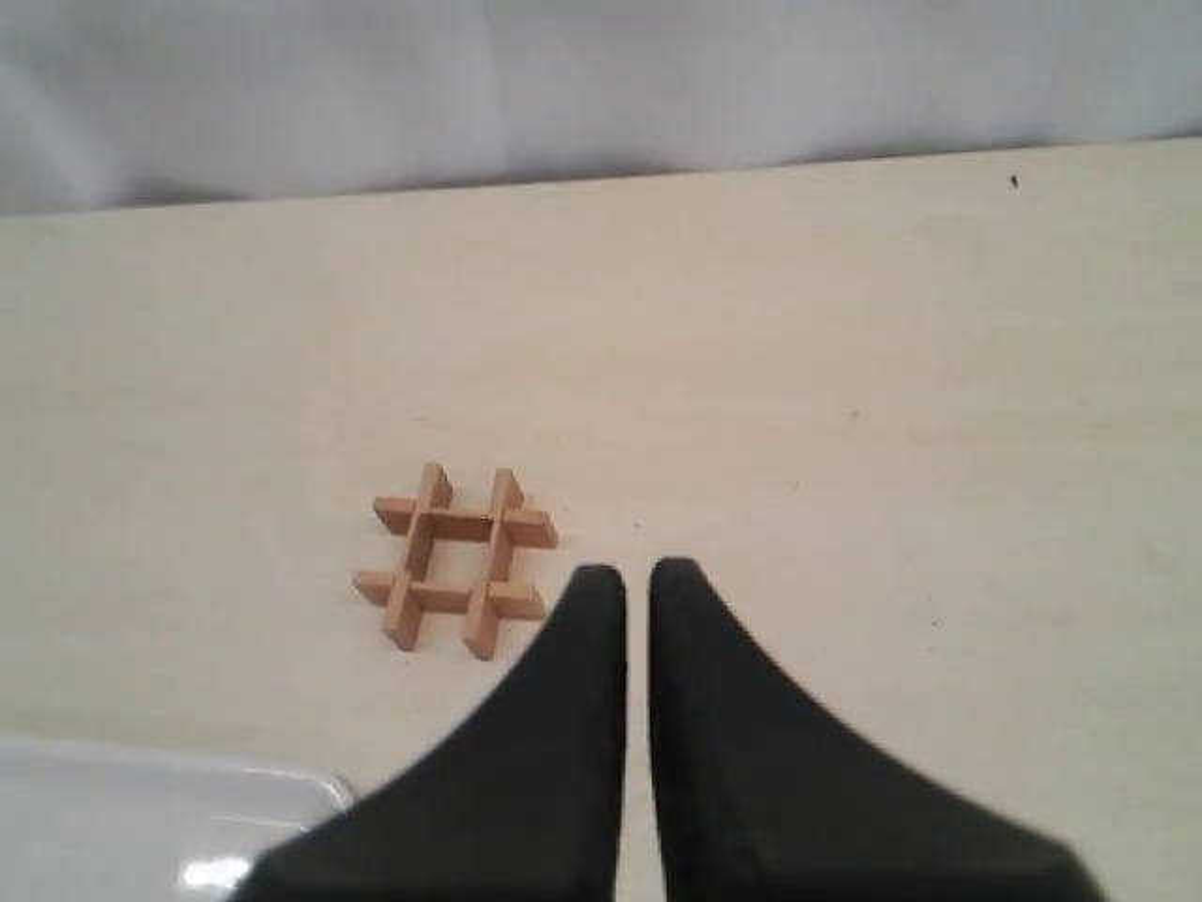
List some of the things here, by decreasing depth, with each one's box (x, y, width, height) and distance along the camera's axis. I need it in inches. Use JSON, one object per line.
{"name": "brown wooden lattice", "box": [353, 462, 205, 198], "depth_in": 14.2}
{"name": "white plastic tray", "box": [0, 735, 353, 167], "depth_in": 14.0}

